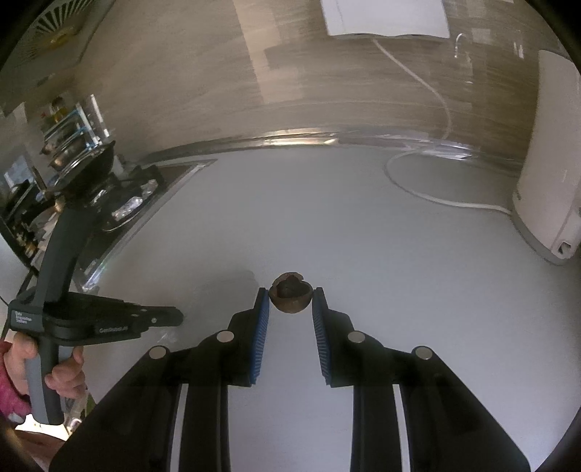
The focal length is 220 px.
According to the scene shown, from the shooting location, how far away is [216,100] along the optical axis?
0.451m

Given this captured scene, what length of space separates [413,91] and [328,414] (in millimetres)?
448

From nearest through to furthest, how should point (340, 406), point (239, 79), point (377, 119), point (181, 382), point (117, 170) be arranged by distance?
point (181, 382) < point (340, 406) < point (377, 119) < point (239, 79) < point (117, 170)

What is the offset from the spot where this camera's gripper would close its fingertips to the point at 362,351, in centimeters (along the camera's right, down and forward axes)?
(2.5, 0.4, -5.8)

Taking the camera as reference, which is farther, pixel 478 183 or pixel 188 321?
pixel 478 183

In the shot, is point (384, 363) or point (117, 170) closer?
point (384, 363)

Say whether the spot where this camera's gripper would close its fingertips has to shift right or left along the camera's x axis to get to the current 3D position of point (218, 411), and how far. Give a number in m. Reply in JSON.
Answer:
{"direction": "left", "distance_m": 0.020}

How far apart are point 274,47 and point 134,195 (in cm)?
44.7

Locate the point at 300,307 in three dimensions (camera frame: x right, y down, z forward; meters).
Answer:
(0.005, 0.036, 0.117)

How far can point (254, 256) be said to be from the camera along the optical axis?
0.851 feet

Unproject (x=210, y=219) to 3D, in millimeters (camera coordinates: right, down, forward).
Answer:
(-125, -32, 337)

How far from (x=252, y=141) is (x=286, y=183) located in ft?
0.726

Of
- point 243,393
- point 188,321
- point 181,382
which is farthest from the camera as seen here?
point 188,321

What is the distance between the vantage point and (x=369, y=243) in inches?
9.23

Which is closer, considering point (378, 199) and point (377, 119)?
point (378, 199)

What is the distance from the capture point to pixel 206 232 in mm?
314

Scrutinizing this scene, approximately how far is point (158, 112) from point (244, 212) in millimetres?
557

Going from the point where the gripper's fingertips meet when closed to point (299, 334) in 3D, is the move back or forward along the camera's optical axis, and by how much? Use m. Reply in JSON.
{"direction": "forward", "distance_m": 0.053}

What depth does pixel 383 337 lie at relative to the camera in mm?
162

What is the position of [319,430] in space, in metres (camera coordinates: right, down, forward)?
(0.021, 0.142, 0.120)

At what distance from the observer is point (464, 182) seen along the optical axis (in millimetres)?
266

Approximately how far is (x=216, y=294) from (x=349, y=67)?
40.8cm

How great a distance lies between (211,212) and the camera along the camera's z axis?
349 millimetres

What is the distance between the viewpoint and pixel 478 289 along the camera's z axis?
0.160 meters

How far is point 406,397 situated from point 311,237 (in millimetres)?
213

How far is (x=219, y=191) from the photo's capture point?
396mm

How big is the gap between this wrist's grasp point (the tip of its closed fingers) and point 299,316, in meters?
0.073
